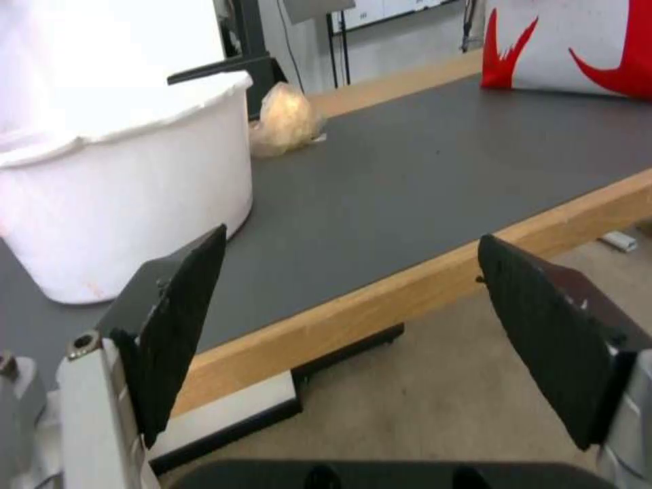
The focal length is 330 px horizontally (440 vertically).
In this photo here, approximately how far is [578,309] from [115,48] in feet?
2.817

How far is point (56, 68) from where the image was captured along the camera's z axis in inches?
26.57

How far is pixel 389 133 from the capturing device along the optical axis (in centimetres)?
44.7

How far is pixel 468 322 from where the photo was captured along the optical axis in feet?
4.398

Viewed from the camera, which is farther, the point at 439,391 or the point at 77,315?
the point at 439,391

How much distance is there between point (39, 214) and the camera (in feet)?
0.675

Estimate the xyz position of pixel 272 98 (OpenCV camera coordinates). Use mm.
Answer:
(-75, -153, 453)

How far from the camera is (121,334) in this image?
0.254 ft

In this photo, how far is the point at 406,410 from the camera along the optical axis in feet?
3.641

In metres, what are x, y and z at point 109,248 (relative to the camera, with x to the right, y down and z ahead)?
(-0.148, 0.001, 0.223)

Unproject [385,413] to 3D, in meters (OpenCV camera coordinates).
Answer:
(0.196, 0.421, 1.116)

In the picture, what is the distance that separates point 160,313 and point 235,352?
4.68 inches

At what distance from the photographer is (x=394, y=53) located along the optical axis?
342.1cm

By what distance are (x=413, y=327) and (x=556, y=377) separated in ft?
4.372

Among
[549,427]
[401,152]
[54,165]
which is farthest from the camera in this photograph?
[549,427]

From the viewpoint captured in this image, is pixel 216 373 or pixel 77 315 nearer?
pixel 216 373

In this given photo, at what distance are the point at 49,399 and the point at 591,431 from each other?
12.7 cm

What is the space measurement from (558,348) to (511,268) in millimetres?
23

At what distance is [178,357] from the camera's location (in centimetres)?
9.6

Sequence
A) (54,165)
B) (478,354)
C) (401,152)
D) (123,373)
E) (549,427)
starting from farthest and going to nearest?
(478,354) > (549,427) > (401,152) > (54,165) > (123,373)

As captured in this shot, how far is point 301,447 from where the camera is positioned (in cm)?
108.4

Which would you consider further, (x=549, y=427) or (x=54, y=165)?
(x=549, y=427)

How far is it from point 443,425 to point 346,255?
969 mm
